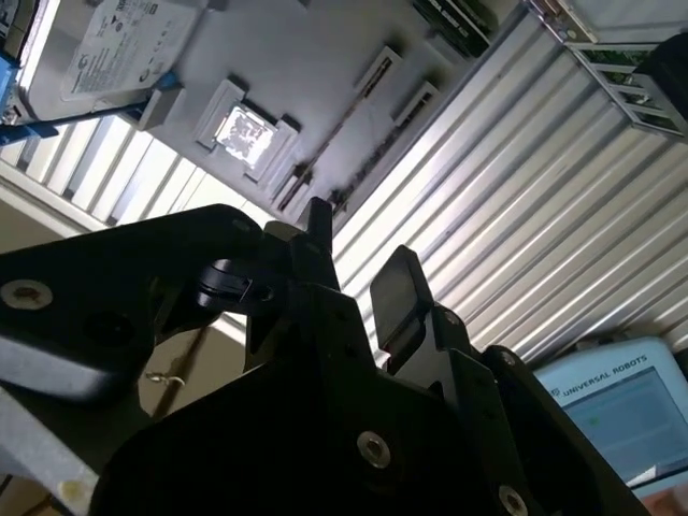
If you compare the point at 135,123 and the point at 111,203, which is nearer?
the point at 135,123

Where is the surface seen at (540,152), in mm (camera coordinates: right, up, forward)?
(156, 83, 334)

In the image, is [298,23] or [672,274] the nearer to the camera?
[298,23]

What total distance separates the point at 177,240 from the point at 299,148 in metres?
0.250

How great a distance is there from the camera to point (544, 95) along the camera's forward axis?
12.39 inches

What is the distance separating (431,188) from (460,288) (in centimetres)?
10.3

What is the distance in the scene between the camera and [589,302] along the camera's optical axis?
1.300 feet

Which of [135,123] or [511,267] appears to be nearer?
[135,123]

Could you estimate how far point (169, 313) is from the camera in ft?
0.294

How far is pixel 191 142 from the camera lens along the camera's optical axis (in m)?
0.326

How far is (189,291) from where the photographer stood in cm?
9.2

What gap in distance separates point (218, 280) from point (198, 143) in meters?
0.258

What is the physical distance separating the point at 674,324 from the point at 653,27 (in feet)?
1.067

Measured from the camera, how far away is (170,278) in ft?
0.271

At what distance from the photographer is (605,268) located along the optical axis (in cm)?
37.9

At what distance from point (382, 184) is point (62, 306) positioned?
0.301m

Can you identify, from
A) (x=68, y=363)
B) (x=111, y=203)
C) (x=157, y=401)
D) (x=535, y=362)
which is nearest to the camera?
(x=68, y=363)

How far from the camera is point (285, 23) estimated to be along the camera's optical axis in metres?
0.289

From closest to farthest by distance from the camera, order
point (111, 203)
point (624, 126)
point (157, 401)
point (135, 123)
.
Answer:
1. point (135, 123)
2. point (624, 126)
3. point (111, 203)
4. point (157, 401)

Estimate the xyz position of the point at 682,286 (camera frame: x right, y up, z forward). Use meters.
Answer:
(0.311, -0.027, 0.386)

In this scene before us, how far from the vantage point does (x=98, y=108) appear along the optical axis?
243 mm

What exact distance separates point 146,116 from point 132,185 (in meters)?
0.089

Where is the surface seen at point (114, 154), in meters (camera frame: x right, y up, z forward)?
(-0.186, 0.084, 0.343)
